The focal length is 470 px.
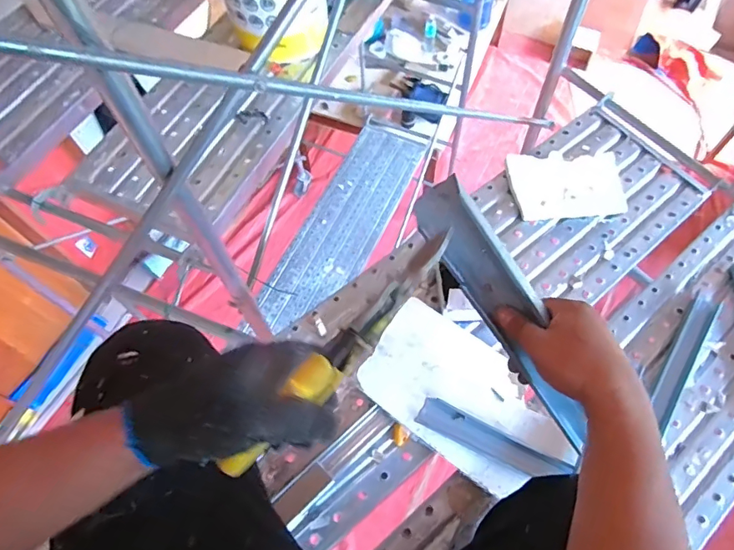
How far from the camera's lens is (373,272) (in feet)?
3.316

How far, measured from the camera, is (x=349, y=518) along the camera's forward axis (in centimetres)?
78.6

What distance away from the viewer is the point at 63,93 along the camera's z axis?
128.7cm

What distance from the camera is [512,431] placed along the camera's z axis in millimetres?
806

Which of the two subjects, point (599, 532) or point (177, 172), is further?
point (177, 172)

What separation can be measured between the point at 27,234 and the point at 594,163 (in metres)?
1.981

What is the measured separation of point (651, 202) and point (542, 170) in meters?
0.265

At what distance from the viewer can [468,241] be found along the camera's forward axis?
41.9 centimetres

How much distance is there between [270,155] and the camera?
1.185m

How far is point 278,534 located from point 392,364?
0.465m

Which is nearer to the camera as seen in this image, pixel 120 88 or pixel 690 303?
pixel 120 88

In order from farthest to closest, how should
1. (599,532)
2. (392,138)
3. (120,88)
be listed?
(392,138), (120,88), (599,532)

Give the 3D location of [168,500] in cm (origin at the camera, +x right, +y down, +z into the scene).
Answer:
(-16.8, 19.4, 40.9)

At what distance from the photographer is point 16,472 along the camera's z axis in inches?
12.92

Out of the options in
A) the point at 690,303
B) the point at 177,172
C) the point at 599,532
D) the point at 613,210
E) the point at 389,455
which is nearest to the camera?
the point at 599,532

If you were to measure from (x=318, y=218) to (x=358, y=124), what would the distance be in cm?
71.7

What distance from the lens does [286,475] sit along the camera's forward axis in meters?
0.816

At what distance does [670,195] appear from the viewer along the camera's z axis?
1058 millimetres

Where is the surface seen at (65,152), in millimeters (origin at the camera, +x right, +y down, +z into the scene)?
(-829, -334, 1462)

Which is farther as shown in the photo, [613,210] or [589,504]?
[613,210]

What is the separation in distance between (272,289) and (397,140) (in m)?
1.064

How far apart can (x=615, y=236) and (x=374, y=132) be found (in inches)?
73.50

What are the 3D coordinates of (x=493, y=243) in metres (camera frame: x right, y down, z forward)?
(0.112, -0.027, 0.403)
